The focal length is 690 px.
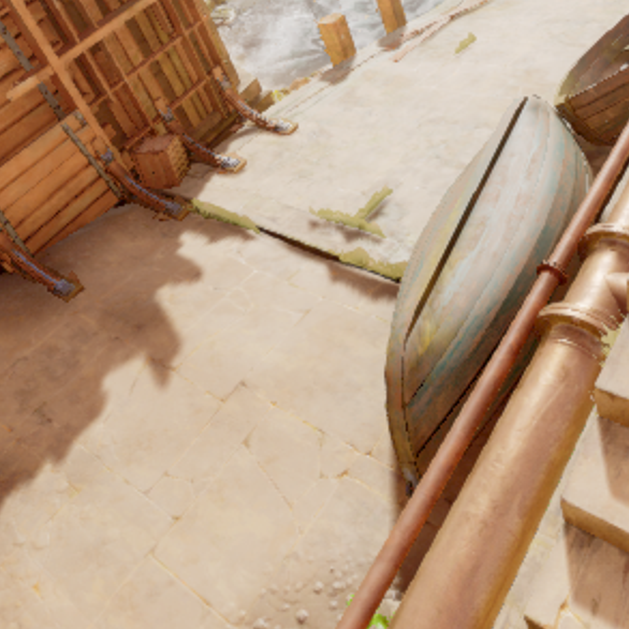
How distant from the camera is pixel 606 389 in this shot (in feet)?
11.0

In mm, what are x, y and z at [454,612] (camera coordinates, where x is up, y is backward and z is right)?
(-1655, -4376, 812)

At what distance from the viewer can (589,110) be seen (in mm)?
8122

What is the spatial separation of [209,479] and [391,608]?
81.8 inches

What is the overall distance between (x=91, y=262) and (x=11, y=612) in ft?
14.3

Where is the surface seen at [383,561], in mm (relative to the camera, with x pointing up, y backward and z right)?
(-1508, -4785, 445)

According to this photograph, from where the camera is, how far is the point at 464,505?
15.5 feet

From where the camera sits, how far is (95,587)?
636 cm

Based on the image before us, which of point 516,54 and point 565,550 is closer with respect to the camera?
point 565,550

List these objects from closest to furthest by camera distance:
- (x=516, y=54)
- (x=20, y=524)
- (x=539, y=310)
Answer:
(x=539, y=310)
(x=20, y=524)
(x=516, y=54)

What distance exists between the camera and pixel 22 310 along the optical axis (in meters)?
8.94

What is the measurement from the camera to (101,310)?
8.64 metres

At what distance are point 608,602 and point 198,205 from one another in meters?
7.72

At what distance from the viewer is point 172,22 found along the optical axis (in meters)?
10.3

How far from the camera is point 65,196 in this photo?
32.1 feet

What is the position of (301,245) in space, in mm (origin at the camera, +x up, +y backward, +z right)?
(921, -8750, -161)

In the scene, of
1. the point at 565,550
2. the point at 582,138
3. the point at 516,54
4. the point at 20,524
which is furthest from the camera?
the point at 516,54

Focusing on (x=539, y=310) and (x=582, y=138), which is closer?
(x=539, y=310)

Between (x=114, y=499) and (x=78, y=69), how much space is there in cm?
600

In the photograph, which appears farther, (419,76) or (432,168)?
(419,76)

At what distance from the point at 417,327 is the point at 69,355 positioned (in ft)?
14.4

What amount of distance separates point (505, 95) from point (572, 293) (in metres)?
6.31

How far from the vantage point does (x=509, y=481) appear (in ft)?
15.4
